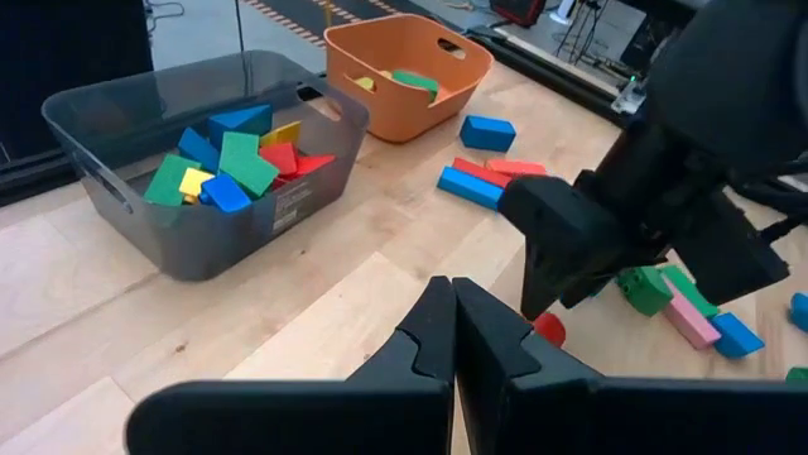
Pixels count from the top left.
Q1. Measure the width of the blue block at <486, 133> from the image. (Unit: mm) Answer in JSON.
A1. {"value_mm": 37}

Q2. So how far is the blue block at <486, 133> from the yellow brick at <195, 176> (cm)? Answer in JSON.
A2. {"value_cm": 33.4}

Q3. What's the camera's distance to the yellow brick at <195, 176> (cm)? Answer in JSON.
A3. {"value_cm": 30.3}

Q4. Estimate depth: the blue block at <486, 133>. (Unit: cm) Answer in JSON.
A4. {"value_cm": 50.3}

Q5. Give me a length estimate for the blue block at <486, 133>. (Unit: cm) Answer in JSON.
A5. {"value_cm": 6.8}

